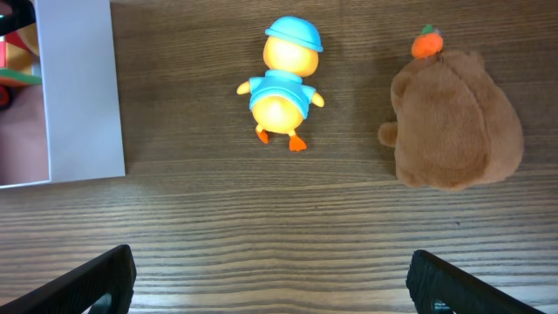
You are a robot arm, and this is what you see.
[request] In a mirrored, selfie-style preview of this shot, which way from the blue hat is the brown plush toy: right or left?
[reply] left
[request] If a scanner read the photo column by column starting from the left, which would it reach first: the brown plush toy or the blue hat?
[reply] the blue hat
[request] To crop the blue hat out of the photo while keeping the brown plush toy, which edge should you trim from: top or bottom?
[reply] top
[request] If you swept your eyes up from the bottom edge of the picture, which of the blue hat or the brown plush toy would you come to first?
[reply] the brown plush toy
